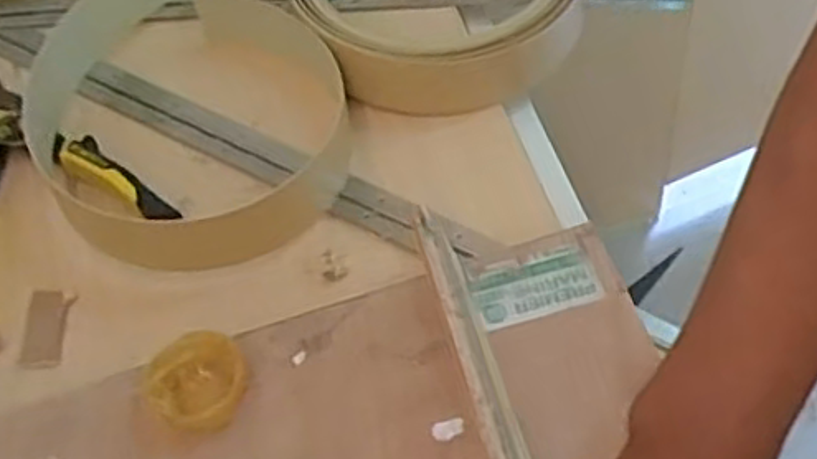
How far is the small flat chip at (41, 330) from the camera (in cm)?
56.3
